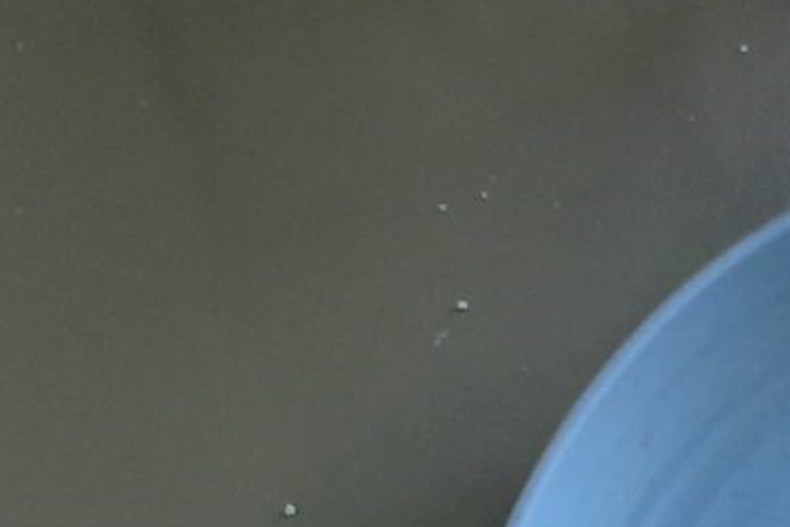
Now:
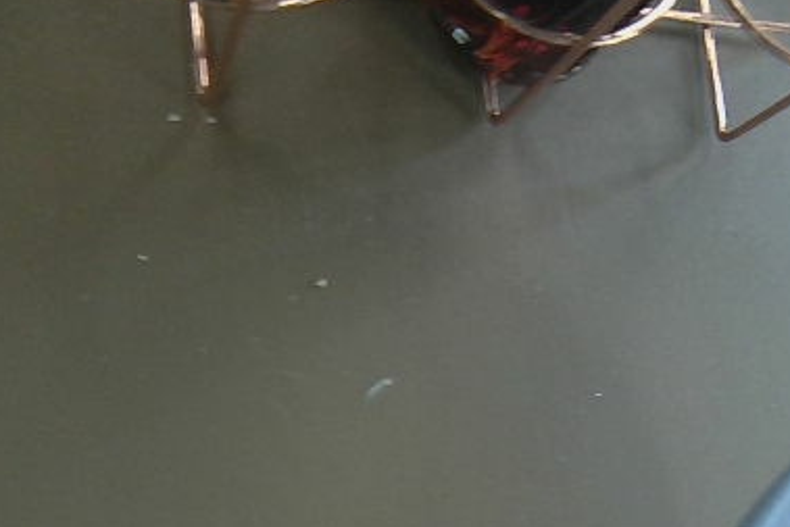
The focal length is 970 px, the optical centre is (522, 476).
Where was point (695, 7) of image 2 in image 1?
out of view
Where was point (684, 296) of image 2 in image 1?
out of view
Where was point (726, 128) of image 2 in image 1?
out of view
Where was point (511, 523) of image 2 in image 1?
out of view
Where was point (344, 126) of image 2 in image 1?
out of view
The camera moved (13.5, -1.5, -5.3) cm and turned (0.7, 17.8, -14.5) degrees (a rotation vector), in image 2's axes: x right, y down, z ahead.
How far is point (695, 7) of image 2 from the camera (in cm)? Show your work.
Same point in image 1: out of view, so can't triangulate
Depth ≈ 34.9 cm
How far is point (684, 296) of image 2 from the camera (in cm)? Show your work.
Same point in image 1: out of view, so can't triangulate
Depth ≈ 33.9 cm
